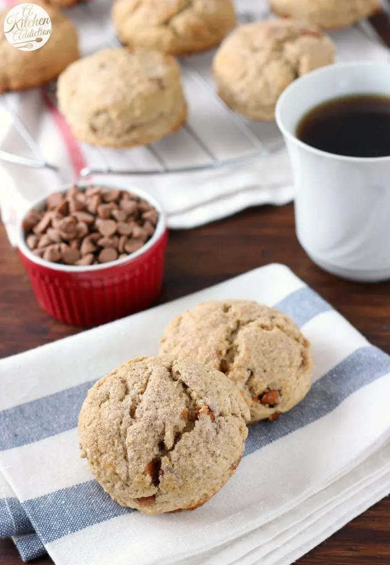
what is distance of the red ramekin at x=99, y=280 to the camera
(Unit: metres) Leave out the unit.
0.560
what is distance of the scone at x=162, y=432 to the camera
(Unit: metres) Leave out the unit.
0.458
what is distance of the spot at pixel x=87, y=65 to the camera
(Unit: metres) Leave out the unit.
0.667
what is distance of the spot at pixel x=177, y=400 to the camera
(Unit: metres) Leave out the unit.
0.465
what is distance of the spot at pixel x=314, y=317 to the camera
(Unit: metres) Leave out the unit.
0.554
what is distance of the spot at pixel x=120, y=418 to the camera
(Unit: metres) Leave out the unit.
0.465
